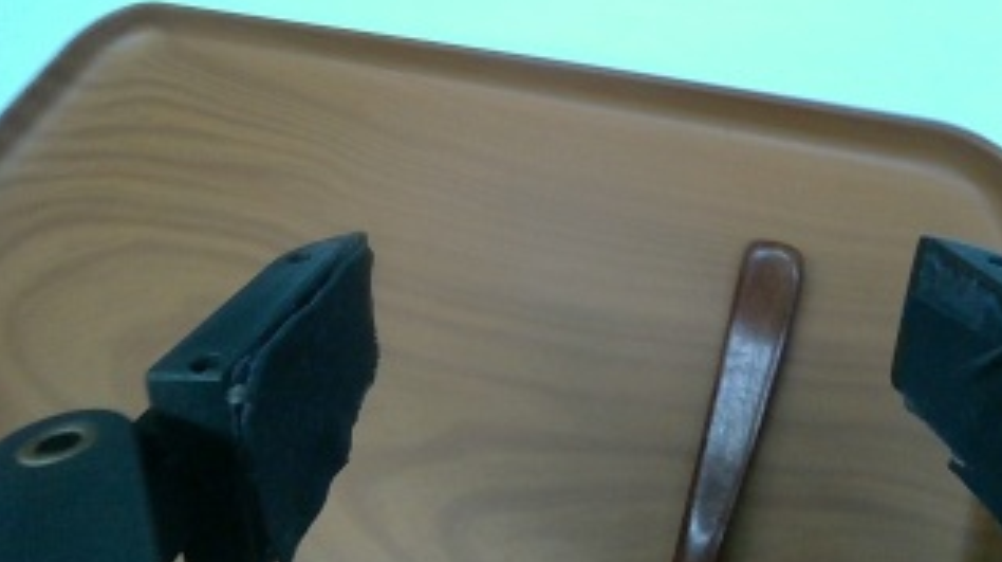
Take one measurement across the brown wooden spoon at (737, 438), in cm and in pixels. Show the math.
Actual span ≈ 1.2 cm
Edges: (706, 430), (755, 443)
Span in pixels = √((755 - 706)² + (443 - 430)²) = 51 px
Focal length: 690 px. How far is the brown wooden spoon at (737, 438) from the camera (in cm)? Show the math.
Depth = focal length · actual span / span in pixels = 690 · 1.2 / 51 = 16.2 cm
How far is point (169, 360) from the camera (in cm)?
6.7
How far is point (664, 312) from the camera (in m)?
0.19
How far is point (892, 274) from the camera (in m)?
0.18
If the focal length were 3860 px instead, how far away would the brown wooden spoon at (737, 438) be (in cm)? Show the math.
Depth = focal length · actual span / span in pixels = 3860 · 1.2 / 51 = 90.8 cm
